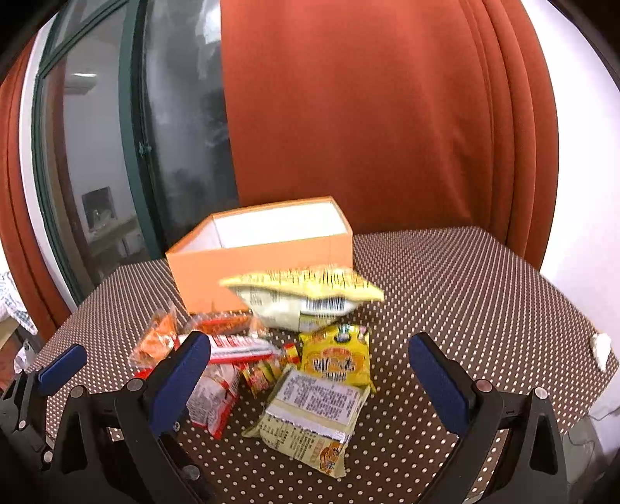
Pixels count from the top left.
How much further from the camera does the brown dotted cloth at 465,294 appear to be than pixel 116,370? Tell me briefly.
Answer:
Just about 88 mm.
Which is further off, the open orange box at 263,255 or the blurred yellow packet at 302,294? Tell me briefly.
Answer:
The open orange box.
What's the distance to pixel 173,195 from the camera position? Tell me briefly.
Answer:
Approximately 723 mm.
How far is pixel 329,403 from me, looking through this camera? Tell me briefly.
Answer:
About 180 mm from the camera.
